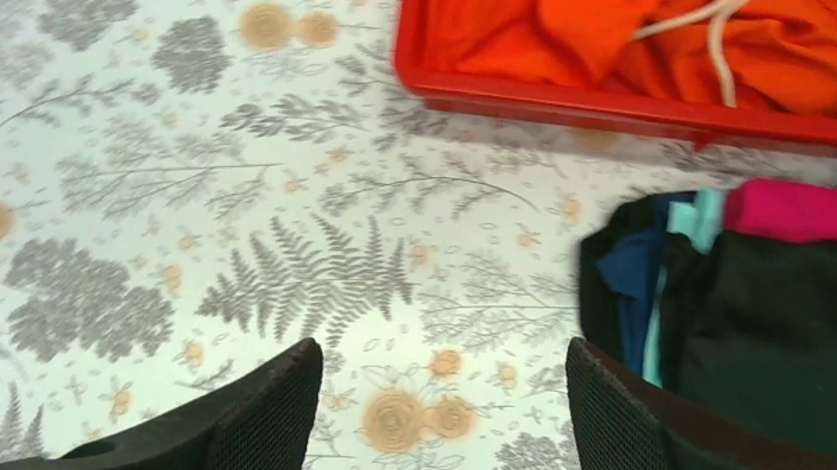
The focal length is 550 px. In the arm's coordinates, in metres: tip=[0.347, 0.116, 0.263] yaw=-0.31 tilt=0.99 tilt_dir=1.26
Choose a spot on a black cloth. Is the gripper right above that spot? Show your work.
Black cloth: pixel (776, 328)
Spot straight below the gripper: (446, 348)
Gap right in the image ≈ 0.182 m
Gap up in the image ≈ 0.010 m
Image right, in the arm's axes = (cos(yaw), sin(yaw)) = (cos(-0.31), sin(-0.31)) = (0.952, -0.305)
Image up, in the arm's axes = (-sin(yaw), cos(yaw)) = (0.305, 0.952)
Move = gap right × image right + gap up × image up = 0.182 × (0.952, -0.305) + 0.010 × (0.305, 0.952) = (0.176, -0.046) m
New position = tip + move = (0.347, 0.116) + (0.176, -0.046) = (0.523, 0.070) m
Distance to move = √(0.176² + (-0.046)²) = 0.182 m
Lined up (within 0.02 m)? 0.182 ≥ 0.02, so no
